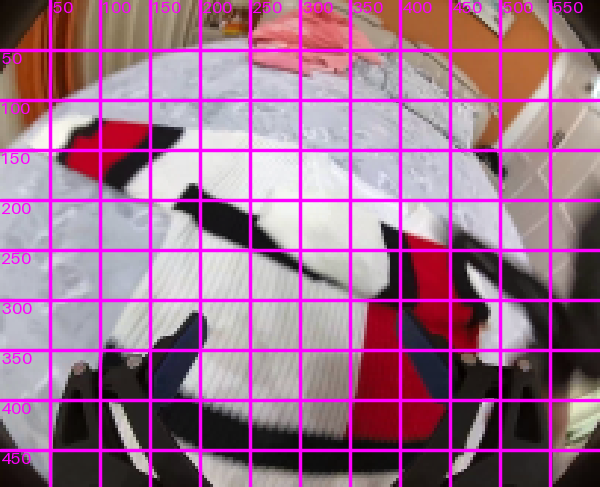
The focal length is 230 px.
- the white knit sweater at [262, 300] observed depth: 24 centimeters.
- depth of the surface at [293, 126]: 48 centimeters.
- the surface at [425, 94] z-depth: 107 centimeters.
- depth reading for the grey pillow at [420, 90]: 107 centimeters.
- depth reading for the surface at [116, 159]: 25 centimeters.
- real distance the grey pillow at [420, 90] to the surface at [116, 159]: 157 centimeters.
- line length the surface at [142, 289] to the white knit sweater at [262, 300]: 13 centimeters.
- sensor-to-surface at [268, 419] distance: 16 centimeters.
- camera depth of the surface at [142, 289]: 19 centimeters.
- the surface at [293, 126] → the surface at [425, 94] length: 122 centimeters.
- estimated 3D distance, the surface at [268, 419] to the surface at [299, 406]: 3 centimeters.
